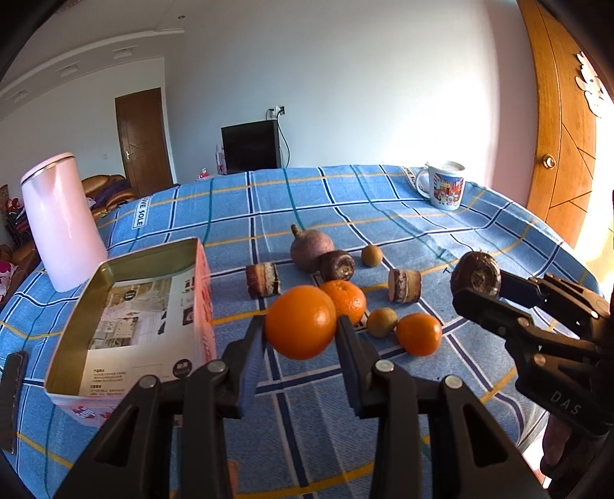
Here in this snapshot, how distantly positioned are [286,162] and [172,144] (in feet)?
9.859

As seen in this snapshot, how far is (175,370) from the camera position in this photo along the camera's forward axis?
0.157m

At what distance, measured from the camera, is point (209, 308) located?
0.679 feet

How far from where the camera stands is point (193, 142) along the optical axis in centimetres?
275.5

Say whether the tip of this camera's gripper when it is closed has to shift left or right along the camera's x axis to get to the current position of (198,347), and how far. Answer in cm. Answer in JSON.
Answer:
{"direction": "left", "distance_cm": 6.7}

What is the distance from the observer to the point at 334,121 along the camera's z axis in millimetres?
1300

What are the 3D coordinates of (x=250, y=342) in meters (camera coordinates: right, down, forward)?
(-0.021, 0.034, 0.094)

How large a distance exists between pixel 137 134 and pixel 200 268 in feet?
14.543

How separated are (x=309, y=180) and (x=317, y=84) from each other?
4.155 ft

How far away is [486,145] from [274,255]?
1.191 m

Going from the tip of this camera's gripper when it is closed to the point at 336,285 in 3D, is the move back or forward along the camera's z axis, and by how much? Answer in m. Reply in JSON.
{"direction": "forward", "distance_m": 0.064}

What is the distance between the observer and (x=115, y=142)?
8.597 ft

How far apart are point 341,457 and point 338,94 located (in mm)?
1598

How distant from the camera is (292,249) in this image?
260 millimetres

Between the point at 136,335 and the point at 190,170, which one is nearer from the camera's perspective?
the point at 136,335

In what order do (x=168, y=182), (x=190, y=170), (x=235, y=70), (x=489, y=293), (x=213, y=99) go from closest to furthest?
(x=489, y=293) → (x=235, y=70) → (x=213, y=99) → (x=190, y=170) → (x=168, y=182)

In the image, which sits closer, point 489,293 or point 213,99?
point 489,293

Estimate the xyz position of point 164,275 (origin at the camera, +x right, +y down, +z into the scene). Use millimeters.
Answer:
(-177, 17, 268)

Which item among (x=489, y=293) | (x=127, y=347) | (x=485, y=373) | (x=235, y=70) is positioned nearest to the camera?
(x=489, y=293)

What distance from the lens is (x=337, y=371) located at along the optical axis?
0.160m

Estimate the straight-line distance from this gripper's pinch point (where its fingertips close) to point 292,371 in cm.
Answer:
5.6

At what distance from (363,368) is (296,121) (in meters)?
1.776

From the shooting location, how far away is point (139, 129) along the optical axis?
2.862 m

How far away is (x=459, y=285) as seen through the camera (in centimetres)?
12.1

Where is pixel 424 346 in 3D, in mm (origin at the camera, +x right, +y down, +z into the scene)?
(93, 63, 151)

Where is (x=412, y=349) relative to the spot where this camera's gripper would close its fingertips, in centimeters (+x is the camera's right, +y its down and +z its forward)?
(8.6, 3.2, 2.7)

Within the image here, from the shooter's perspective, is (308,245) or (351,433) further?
(308,245)
